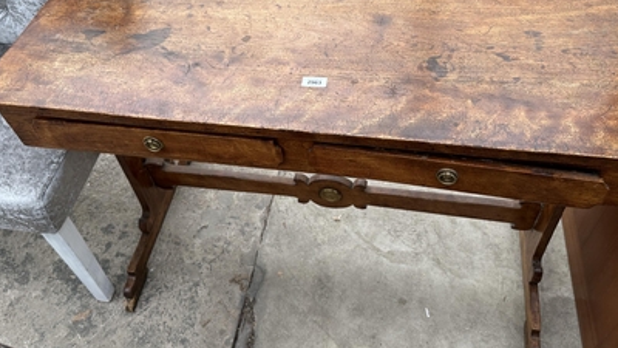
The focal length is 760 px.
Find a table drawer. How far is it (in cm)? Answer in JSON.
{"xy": [462, 175], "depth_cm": 117.4}
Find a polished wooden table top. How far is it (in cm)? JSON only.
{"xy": [354, 76], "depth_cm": 122.1}
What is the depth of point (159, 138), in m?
1.238
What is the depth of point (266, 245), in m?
1.780
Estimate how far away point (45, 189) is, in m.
1.405
